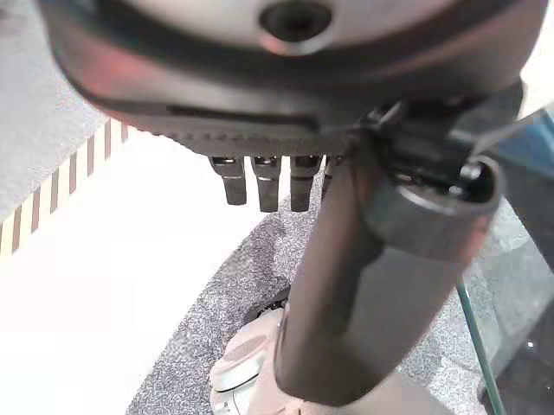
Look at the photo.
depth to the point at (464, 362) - 57.2cm
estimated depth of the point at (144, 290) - 58.9cm
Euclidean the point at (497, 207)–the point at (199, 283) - 61.0cm
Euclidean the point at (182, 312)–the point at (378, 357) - 59.8cm
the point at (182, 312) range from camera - 57.6cm
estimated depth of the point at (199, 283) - 58.9cm
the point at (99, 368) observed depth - 55.8cm
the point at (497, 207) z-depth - 4.9cm
